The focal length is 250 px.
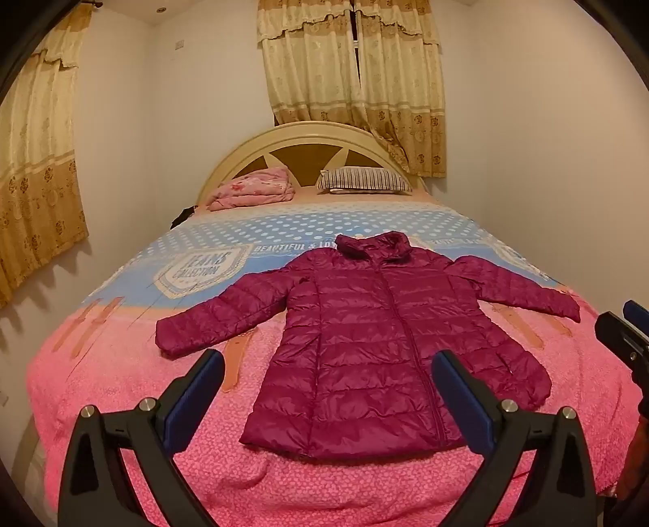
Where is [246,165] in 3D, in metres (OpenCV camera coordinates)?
(-0.632, -0.899, 1.765)

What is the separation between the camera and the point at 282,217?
114.8 centimetres

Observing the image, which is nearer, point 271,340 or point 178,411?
point 178,411

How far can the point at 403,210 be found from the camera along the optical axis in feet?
3.99

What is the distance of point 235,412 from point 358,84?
2054 millimetres

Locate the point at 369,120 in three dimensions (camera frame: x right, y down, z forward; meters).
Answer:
(0.330, -1.215, 1.622)

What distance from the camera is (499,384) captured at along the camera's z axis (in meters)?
0.27

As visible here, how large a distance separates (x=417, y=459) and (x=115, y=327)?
669 millimetres

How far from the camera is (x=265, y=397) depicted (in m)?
0.29

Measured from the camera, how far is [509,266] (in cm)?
65.2

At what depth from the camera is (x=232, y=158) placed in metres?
1.73

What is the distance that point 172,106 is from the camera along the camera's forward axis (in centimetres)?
148.5

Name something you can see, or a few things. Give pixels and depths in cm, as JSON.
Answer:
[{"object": "cream headboard", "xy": [309, 138], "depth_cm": 168.1}, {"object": "magenta quilted puffer jacket", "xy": [364, 337], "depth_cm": 38.8}, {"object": "folded pink blanket", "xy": [251, 191], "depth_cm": 145.4}, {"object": "striped pillow", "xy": [361, 180], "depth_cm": 156.1}]

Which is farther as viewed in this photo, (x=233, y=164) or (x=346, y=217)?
(x=233, y=164)

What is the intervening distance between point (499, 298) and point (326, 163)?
5.413ft

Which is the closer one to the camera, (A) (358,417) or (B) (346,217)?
(A) (358,417)

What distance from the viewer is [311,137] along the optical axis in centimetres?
167.8

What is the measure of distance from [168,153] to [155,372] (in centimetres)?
218.1
